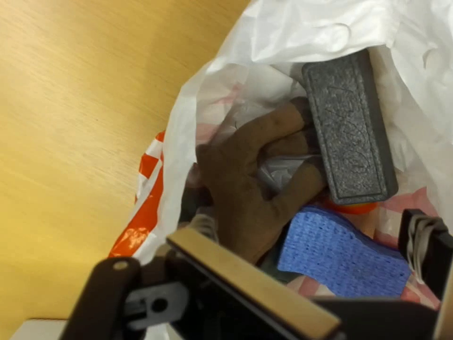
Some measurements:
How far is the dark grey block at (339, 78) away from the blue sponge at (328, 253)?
Roughly 6.0 in.
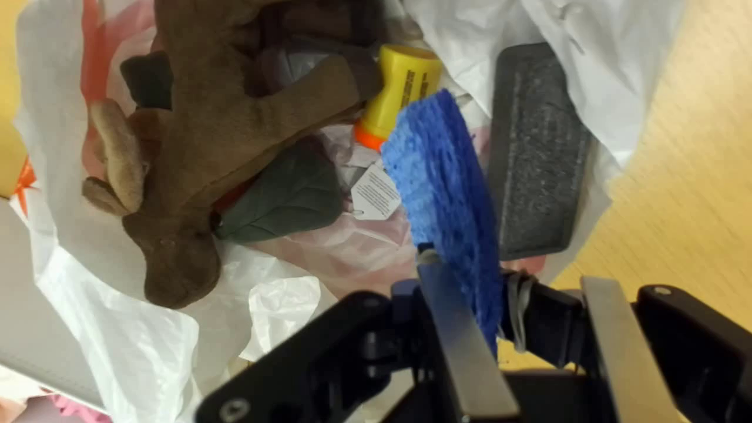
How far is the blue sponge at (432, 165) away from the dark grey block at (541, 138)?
Roughly 4.7 in.
